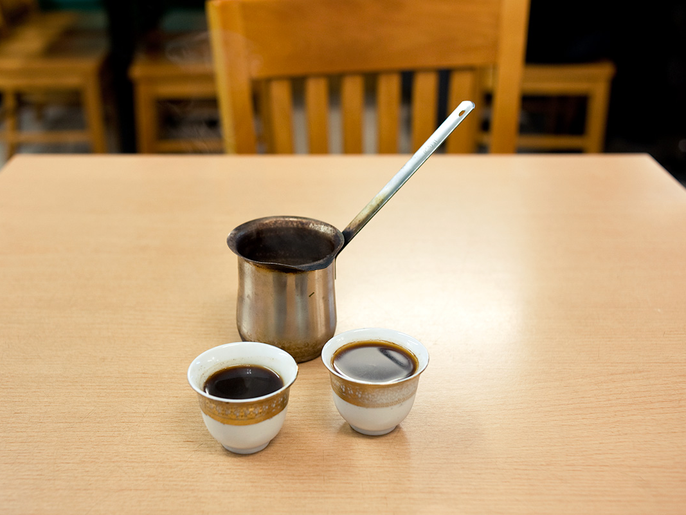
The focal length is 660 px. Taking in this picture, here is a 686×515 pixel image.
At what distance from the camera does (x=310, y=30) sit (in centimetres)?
111

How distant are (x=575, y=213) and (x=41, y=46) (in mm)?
2326

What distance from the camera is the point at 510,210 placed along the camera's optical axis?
92cm

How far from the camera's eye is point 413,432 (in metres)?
0.52

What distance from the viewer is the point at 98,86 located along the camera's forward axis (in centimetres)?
245

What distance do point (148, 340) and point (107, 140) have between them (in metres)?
2.78

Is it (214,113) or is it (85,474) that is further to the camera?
(214,113)

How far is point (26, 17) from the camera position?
2.97 metres

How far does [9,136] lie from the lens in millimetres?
2525

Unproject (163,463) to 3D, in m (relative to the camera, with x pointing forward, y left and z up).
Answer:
(0.49, 0.13, -0.15)

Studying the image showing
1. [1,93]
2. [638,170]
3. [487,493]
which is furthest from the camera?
[1,93]

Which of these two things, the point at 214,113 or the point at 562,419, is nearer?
the point at 562,419

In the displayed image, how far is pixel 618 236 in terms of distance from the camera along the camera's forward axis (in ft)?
2.78

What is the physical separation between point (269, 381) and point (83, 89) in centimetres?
225

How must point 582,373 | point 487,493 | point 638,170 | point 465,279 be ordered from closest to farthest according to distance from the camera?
point 487,493 → point 582,373 → point 465,279 → point 638,170

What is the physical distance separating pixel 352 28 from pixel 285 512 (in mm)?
873

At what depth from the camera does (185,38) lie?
256 cm

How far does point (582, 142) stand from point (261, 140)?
1.17 metres

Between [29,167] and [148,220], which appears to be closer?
[148,220]

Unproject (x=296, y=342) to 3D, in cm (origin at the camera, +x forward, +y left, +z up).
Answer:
(58, 4, -7)

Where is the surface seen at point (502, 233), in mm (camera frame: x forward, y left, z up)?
(858, -206, 31)

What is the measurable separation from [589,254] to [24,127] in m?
3.31

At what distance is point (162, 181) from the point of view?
1013 millimetres
